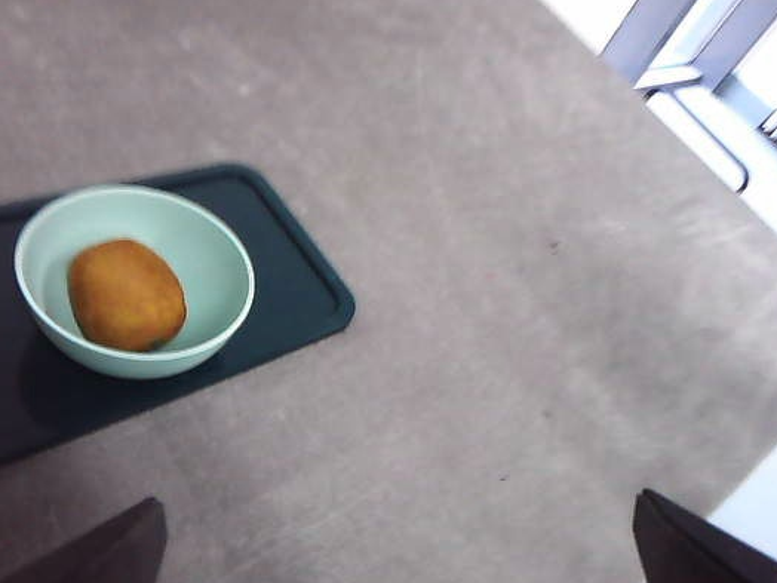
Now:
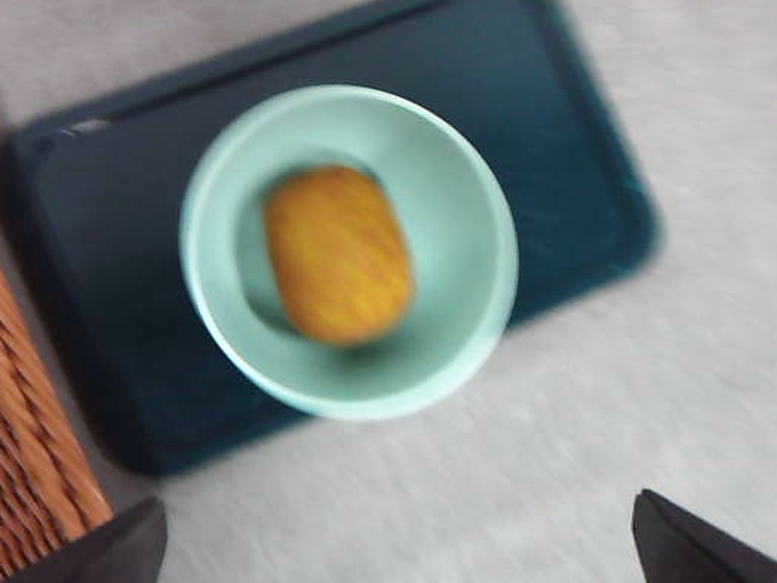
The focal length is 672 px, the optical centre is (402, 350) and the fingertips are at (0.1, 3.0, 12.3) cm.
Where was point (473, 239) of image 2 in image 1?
[230, 283]
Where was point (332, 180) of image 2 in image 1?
[123, 242]
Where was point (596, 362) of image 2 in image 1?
[326, 380]
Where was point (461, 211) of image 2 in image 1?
[221, 268]
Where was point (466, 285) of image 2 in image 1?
[227, 308]
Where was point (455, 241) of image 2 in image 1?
[218, 288]
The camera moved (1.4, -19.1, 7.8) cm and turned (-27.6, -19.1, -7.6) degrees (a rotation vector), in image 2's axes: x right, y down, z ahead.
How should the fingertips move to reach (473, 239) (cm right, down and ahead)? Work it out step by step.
Match in image 1: (230, 283)
Lens distortion: small
Without the rotation = (230, 283) rotated by (27.6, 19.1, 7.6) degrees = (488, -97)
Shift in y = -97 - 239 = -336 px
Pixels from centre = -97 - 350 = -447 px
Depth = (focal length * move down - pixels from centre * move ahead) / shift = (672 * (-19.1) - (-447) * 7.8) / (-336) = (-12835.2 - (-3486.6)) / (-336) = -9348.6 / (-336) = 27.8 cm
Right of the camera = (x - centre x) * depth / focal length = (473 - 402) * 27.8 / 672 = 2.9 cm
Down from the camera = (y - centre y) * depth / focal length = (239 - 350) * 27.8 / 672 = -4.6 cm
From the fingertips = (right, down, depth) - fingertips = (2.9, -4.6, 27.8) - (0.1, 3.0, 12.3) = (2.8, -7.6, 15.5) cm
Between the fingers? no
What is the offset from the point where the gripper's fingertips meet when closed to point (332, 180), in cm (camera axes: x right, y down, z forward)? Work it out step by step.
Match in image 1: (123, 242)
Lens distortion: small
Without the rotation = (123, 242) rotated by (27.6, 19.1, 7.6) degrees = (374, -155)
Shift in y = -155 - 180 = -335 px
Pixels from centre = -155 - 350 = -505 px
Depth = (focal length * move down - pixels from centre * move ahead) / shift = (672 * (-19.1) - (-505) * 7.8) / (-335) = (-12835.2 - (-3939)) / (-335) = -8896.2 / (-335) = 26.6 cm
Right of the camera = (x - centre x) * depth / focal length = (332 - 402) * 26.6 / 672 = -2.8 cm
Down from the camera = (y - centre y) * depth / focal length = (180 - 350) * 26.6 / 672 = -6.7 cm
From the fingertips = (right, down, depth) - fingertips = (-2.8, -6.7, 26.6) - (0.1, 3.0, 12.3) = (-2.9, -9.7, 14.3) cm
Between the fingers? no
